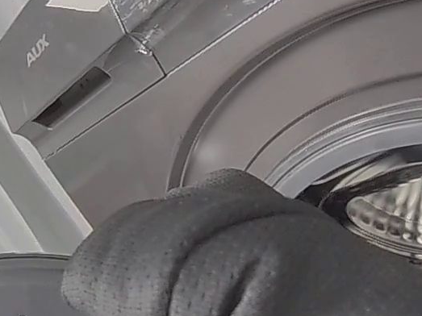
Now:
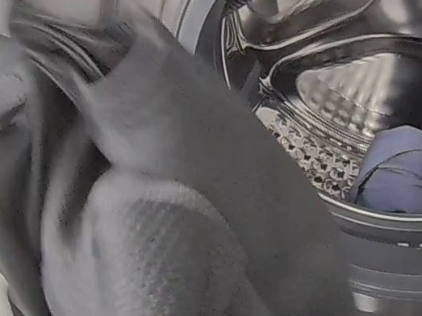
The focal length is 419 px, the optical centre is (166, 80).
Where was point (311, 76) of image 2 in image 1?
[359, 201]
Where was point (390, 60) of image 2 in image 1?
out of view
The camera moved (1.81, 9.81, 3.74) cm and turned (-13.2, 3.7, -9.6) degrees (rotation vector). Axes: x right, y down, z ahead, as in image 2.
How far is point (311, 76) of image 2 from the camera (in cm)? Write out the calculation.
Same point in image 1: (359, 201)
Lens distortion: too large to triangulate
Depth by eye ~ 62.5 cm
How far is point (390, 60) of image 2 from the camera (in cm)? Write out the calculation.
Same point in image 1: out of view, so can't triangulate
Depth by eye ~ 53.5 cm
